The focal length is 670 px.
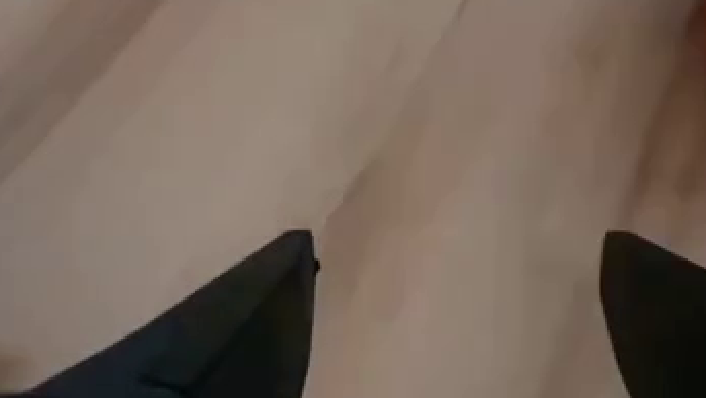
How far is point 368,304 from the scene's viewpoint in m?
0.289

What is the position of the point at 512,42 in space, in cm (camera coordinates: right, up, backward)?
(8.6, 8.5, -34.7)

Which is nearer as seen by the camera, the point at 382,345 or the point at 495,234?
the point at 382,345

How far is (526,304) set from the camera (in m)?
0.319

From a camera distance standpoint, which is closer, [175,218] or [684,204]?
[175,218]

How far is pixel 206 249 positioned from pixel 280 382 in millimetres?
189

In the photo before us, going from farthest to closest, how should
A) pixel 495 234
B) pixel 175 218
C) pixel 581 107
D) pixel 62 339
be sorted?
pixel 581 107 → pixel 495 234 → pixel 175 218 → pixel 62 339

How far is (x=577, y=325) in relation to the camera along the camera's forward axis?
32.7cm

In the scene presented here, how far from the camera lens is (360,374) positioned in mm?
282

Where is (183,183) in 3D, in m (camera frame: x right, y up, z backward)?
(-0.066, 0.007, -0.271)

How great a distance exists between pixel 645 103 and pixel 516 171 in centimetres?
10.8

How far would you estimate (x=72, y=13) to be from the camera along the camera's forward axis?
0.880ft

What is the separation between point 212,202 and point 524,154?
0.520 ft

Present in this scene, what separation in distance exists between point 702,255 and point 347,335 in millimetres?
221

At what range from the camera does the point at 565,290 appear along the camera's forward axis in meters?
0.328

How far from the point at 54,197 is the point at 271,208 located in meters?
0.081

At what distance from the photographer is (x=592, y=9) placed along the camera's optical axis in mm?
374

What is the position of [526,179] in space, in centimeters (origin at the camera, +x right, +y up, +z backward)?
(8.9, 1.0, -33.3)

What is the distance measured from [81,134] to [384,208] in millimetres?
127

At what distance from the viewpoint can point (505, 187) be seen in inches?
12.88

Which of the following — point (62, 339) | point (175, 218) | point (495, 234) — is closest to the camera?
point (62, 339)

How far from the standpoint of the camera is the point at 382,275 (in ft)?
0.967

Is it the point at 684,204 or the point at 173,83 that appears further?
the point at 684,204
